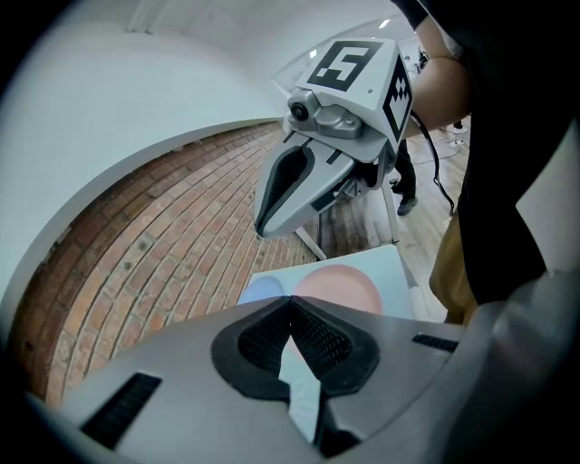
Question: depth from camera for the pink plate @ [341, 288]
Give it in mm.
Answer: approx. 339mm

Question: How far is the spot at [178, 147] located from the pink plate @ [341, 288], in mm?
Answer: approx. 935mm

Question: What distance separates the spot at [406, 206] from the camera, in mm?
Answer: approx. 1140mm

Question: What depth would a depth sensor at the camera report for the spot at [191, 126], in mm?
Answer: approx. 468mm

